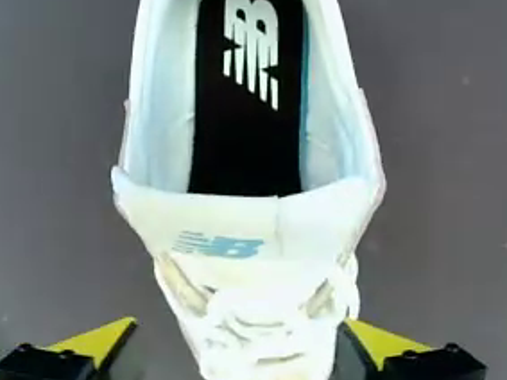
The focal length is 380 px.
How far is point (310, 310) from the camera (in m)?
0.151
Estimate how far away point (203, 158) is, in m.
0.192
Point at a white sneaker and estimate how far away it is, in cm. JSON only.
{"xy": [249, 183], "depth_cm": 19.3}
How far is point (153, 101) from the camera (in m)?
0.154
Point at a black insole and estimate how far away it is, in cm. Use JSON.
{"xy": [249, 22], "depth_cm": 17.6}
